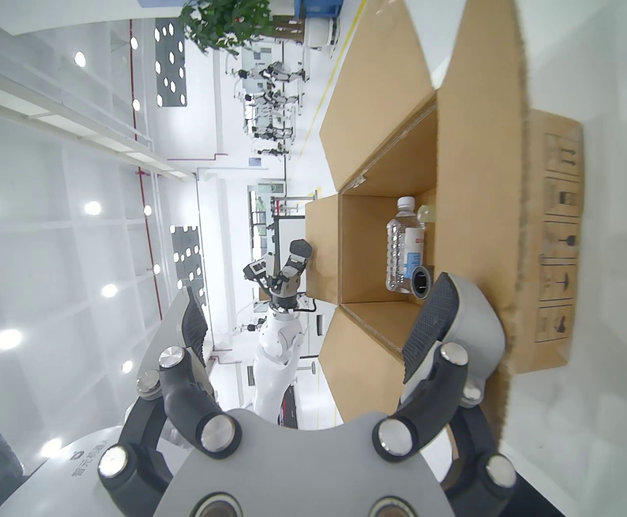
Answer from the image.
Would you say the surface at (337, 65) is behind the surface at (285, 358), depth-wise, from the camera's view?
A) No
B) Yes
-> B
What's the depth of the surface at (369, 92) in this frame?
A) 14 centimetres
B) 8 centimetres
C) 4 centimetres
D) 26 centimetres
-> D
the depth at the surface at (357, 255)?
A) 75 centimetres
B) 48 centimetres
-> B
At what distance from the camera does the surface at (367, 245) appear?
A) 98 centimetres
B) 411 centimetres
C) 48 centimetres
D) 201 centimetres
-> C
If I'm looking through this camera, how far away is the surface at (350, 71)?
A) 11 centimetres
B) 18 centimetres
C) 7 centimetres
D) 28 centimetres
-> D
